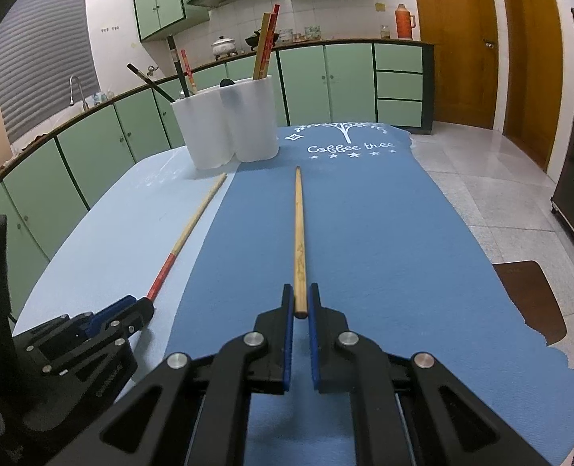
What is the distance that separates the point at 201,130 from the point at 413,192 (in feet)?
0.98

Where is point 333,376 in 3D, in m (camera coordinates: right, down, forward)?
(0.013, 0.042, 0.062)

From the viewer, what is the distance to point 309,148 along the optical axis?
361mm

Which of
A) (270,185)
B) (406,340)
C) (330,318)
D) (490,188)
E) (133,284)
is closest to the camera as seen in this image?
(330,318)

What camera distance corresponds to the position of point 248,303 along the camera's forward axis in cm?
16.8

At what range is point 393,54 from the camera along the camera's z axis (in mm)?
1315

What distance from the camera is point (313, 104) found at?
177.8cm

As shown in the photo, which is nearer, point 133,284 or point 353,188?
point 133,284

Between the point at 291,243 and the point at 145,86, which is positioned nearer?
the point at 291,243

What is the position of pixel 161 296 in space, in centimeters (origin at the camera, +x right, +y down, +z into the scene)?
(-10.7, 5.4, 18.4)

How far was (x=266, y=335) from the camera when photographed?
0.268 feet

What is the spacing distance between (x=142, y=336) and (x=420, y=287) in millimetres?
211

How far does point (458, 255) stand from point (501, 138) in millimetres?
2582

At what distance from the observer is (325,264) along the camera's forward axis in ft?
0.60

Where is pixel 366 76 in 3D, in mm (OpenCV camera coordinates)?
(585, -1179, 1500)

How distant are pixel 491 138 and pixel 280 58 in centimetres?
203.3

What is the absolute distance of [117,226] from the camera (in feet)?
0.95

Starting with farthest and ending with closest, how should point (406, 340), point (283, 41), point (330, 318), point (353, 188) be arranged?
point (283, 41), point (353, 188), point (406, 340), point (330, 318)

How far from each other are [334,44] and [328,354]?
77.54 inches

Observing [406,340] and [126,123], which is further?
[126,123]

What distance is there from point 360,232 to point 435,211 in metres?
0.08

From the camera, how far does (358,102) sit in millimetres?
1662

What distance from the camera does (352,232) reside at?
0.20 m
